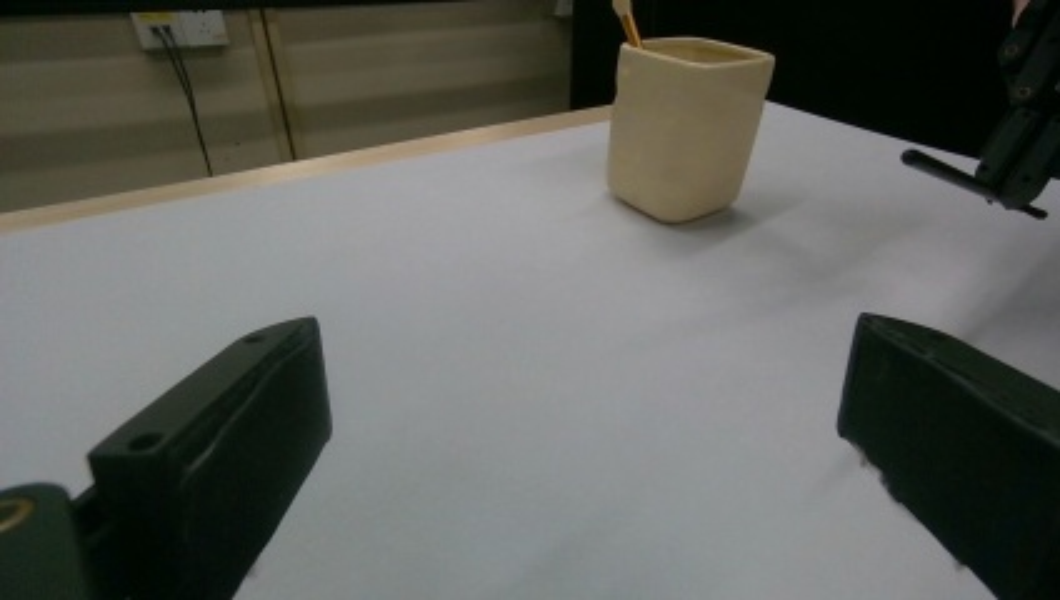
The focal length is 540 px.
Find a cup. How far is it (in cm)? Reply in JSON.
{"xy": [691, 81], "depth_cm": 32.9}
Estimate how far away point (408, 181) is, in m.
0.43
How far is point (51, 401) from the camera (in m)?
0.23
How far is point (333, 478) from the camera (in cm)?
20.5
